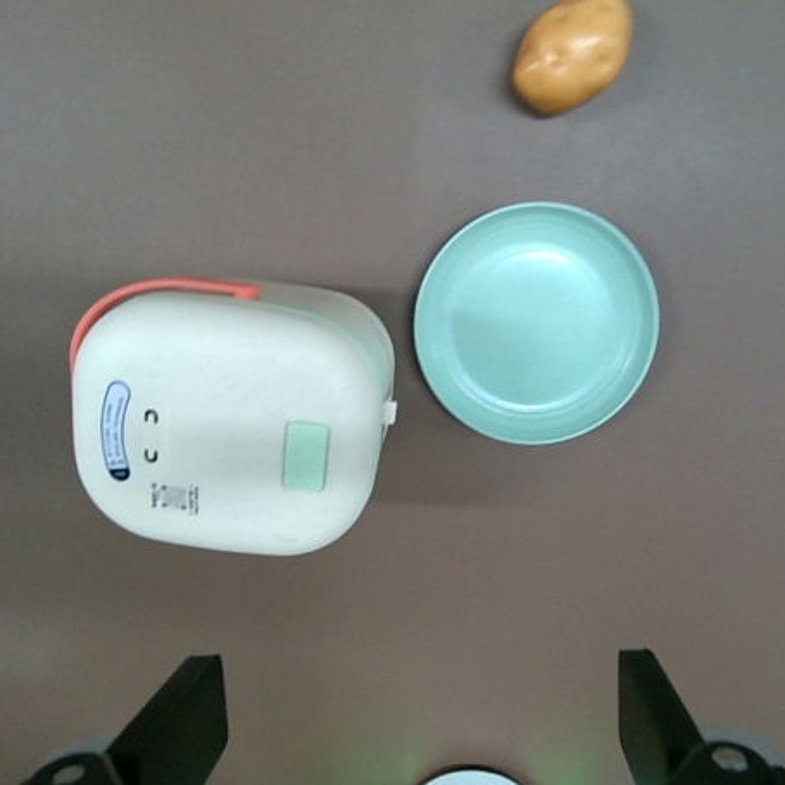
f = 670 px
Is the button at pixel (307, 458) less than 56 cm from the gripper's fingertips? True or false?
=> true
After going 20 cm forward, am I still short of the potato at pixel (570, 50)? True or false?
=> true
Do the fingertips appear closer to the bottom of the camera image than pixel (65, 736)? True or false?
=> False.
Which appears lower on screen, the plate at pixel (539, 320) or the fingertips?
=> In the image, the fingertips appear lower than the plate at pixel (539, 320).
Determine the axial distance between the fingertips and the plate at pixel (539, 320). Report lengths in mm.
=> Still 424 mm.
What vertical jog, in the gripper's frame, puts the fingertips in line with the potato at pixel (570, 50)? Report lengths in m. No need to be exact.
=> Move 0.26 m up.
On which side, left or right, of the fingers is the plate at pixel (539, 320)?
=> My answer: right.
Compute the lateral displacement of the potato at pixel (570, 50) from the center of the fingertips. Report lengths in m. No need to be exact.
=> Around 0.08 m to the right.
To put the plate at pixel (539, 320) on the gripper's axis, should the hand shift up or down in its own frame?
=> You'd move up.
